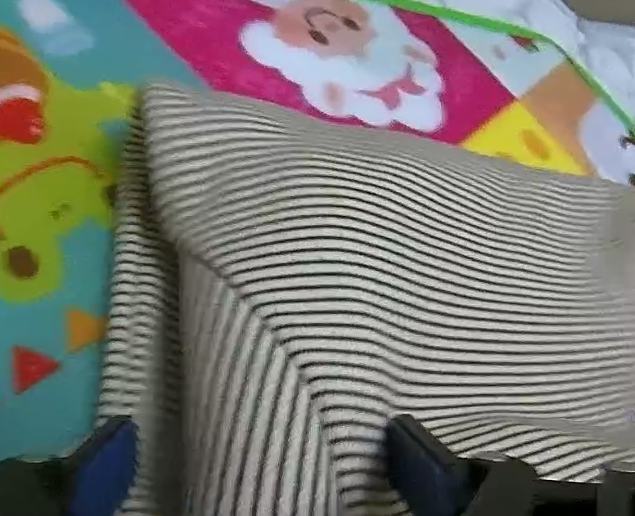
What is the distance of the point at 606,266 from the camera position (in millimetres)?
242

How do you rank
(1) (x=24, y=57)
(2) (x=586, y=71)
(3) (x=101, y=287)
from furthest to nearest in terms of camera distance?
(2) (x=586, y=71) > (1) (x=24, y=57) > (3) (x=101, y=287)

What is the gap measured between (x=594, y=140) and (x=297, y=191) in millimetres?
311

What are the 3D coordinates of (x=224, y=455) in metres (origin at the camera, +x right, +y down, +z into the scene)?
(-0.020, 0.044, 0.131)

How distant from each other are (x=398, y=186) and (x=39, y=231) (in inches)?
4.65

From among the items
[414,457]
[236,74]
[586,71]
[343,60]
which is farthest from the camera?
[586,71]

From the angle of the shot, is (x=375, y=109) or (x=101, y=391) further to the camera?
(x=375, y=109)

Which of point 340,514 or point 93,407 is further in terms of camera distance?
point 93,407

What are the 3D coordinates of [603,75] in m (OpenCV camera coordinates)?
(0.250, -0.158, 0.478)

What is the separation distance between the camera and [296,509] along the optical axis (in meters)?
0.13

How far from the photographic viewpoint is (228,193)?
0.16 meters

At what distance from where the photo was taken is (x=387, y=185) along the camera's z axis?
0.18 metres

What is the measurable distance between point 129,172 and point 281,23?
141 millimetres

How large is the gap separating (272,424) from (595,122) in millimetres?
372

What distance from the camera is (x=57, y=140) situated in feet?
0.70

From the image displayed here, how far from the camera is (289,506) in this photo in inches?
5.05

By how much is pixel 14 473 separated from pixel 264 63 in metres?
0.24

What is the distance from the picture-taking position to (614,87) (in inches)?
18.59

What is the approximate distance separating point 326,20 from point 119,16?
0.381 ft

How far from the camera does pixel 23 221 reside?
0.19 metres

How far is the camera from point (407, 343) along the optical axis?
16.6 centimetres

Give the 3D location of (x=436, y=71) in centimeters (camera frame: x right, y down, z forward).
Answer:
(7.0, -10.8, 34.3)

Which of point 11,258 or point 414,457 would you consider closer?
point 414,457
